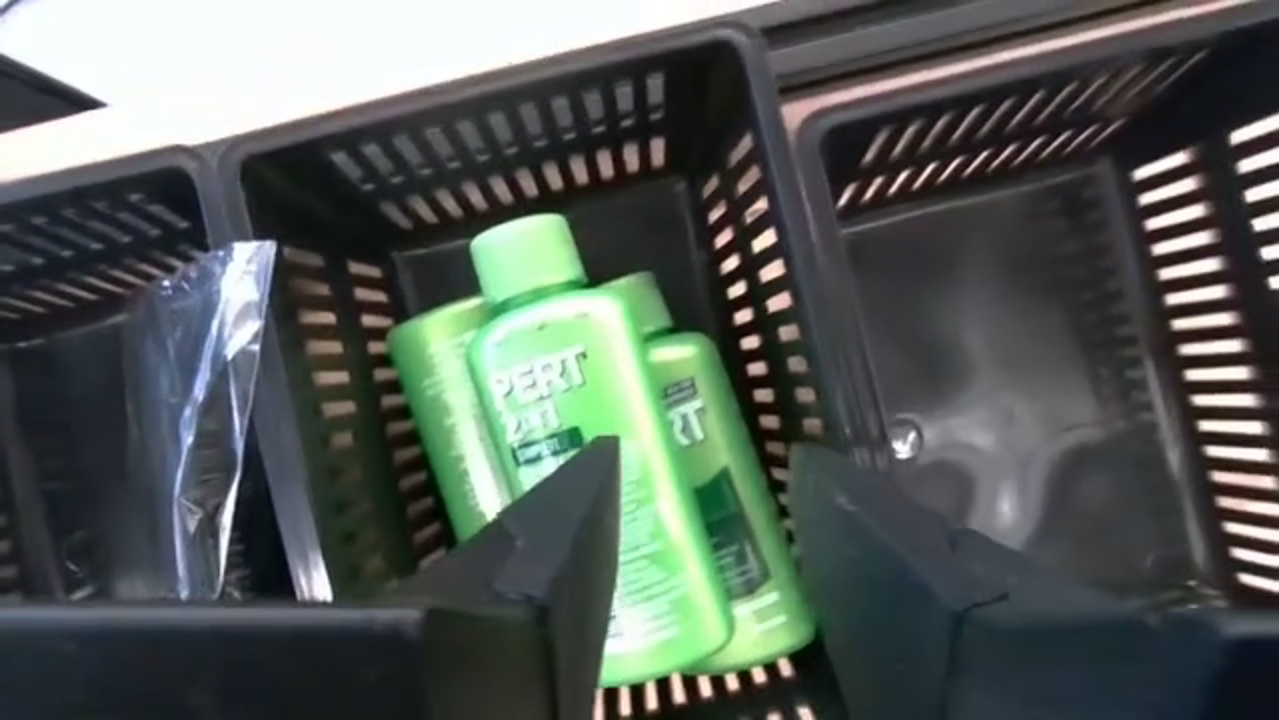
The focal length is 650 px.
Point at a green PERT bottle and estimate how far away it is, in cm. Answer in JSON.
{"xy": [774, 629], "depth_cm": 14.9}
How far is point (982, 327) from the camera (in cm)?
17.8
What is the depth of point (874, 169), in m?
0.15
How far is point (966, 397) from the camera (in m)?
0.18
